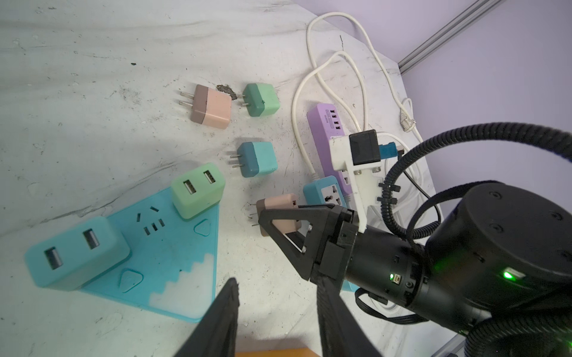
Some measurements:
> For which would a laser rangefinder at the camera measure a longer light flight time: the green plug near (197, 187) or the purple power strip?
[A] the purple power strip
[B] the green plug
[A]
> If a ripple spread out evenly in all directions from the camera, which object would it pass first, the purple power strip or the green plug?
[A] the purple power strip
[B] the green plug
[B]
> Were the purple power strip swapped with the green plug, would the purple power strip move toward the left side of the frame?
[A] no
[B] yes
[B]
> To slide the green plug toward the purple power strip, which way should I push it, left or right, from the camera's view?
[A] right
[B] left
[A]
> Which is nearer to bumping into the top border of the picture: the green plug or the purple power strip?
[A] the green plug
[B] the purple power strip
[B]
